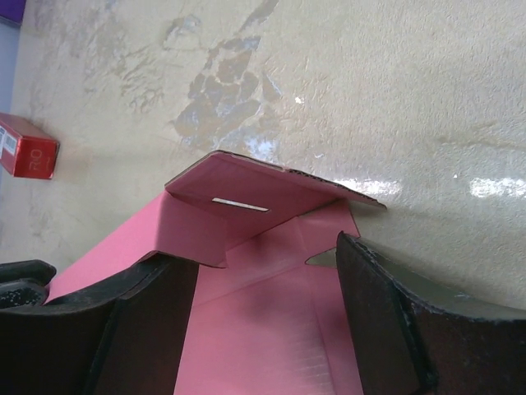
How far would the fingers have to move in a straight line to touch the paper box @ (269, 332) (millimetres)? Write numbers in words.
Fifty-five millimetres
